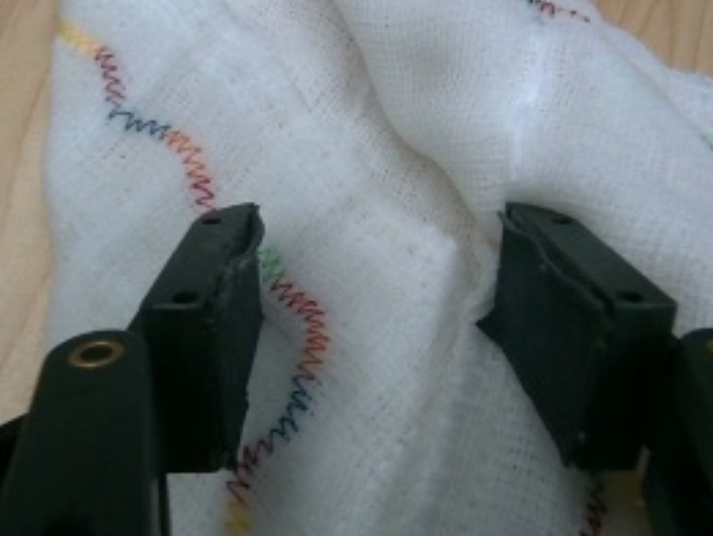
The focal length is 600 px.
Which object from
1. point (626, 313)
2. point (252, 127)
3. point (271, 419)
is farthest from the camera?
point (252, 127)

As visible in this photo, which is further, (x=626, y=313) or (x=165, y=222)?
(x=165, y=222)

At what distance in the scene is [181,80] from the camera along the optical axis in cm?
13.0

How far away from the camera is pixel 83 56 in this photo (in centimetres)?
13.1

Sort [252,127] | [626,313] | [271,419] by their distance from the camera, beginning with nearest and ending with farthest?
[626,313], [271,419], [252,127]

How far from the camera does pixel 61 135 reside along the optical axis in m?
0.12

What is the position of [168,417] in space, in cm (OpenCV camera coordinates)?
(-2.4, 1.9, 7.5)

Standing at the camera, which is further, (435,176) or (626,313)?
(435,176)

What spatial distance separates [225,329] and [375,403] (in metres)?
0.03

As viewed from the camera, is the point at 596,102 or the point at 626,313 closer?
the point at 626,313

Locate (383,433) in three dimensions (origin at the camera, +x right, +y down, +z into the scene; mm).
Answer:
(4, 25, 91)

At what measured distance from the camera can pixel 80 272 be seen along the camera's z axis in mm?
105

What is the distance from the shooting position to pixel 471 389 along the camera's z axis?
94 millimetres

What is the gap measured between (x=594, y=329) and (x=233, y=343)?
0.05 m

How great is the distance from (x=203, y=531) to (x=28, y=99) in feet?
0.32

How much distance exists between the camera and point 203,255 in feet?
0.27

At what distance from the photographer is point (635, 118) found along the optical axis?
0.10m

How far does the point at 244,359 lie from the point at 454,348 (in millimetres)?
34

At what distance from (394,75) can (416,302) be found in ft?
0.15

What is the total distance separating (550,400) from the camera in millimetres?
85

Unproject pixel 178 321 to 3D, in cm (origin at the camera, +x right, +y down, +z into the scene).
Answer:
(-2.2, 0.6, 7.1)

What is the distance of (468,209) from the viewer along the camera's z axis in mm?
105

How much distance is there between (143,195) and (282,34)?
54 mm
